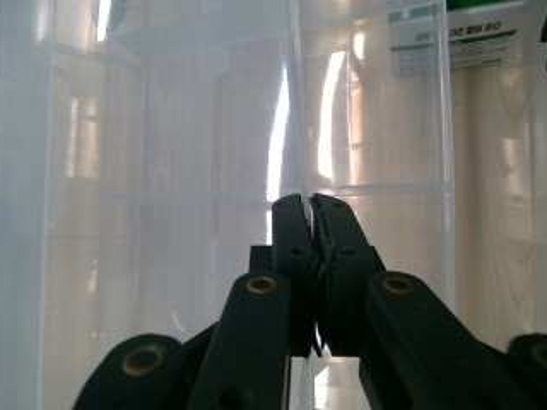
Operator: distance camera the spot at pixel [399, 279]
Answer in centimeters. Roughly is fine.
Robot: 7 cm.
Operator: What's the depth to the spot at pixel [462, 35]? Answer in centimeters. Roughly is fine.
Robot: 22 cm.
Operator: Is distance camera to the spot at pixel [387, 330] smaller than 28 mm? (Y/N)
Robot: N.
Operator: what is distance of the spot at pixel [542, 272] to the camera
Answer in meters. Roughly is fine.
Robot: 0.25 m.
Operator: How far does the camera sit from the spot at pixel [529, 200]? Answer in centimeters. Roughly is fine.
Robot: 25 cm.
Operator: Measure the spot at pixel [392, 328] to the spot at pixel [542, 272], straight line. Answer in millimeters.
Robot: 244 mm.
